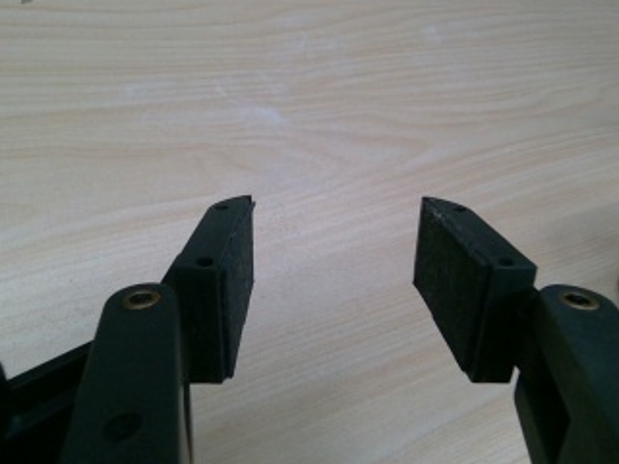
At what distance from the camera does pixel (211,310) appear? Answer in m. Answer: 0.081 m
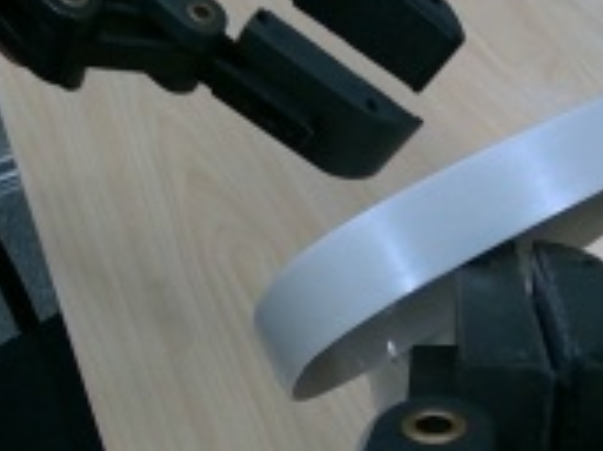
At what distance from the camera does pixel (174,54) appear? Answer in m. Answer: 0.149 m
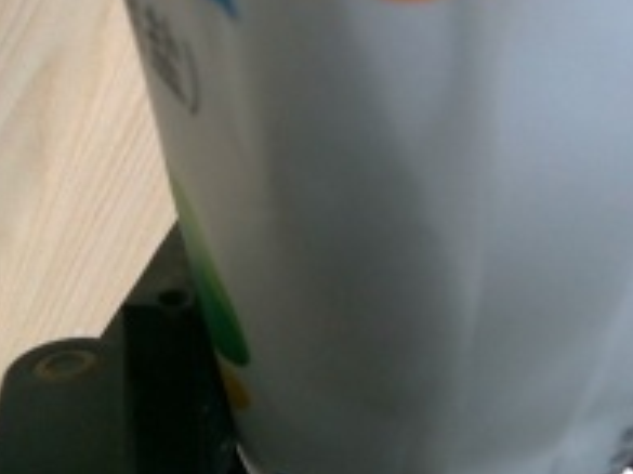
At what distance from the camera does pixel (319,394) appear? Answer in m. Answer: 0.069 m
